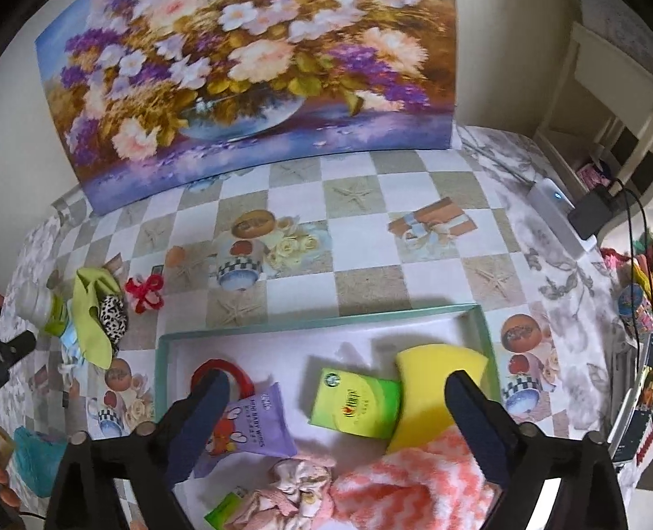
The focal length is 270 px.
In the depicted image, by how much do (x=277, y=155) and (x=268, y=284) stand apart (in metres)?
0.182

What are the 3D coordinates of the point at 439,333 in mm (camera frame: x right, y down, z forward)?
(100, 60, 222)

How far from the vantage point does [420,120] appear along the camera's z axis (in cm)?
31.0

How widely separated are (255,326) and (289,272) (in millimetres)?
69

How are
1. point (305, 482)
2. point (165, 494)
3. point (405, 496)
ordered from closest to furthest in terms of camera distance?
point (165, 494)
point (405, 496)
point (305, 482)

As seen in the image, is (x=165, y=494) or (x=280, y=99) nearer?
(x=165, y=494)

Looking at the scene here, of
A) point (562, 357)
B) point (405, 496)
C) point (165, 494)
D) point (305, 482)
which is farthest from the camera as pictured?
point (562, 357)

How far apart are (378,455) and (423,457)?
0.065 m

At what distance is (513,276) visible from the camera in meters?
0.243

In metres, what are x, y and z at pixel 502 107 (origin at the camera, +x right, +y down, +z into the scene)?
(0.305, -0.292, 0.353)

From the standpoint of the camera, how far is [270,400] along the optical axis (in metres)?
0.179

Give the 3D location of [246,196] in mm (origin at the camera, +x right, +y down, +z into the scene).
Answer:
(-99, -86, 321)

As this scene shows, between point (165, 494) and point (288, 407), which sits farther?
point (288, 407)

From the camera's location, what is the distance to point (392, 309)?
0.239 m

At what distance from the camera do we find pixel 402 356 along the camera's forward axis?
190mm

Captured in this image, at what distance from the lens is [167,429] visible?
61 mm

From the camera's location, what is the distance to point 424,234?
274 millimetres

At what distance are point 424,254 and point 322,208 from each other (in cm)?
11.9

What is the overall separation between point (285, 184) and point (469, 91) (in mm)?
341

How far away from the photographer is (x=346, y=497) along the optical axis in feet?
0.464

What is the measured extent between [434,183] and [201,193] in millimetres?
300

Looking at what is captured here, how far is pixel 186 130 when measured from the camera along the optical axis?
296 millimetres

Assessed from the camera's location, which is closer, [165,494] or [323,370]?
[165,494]
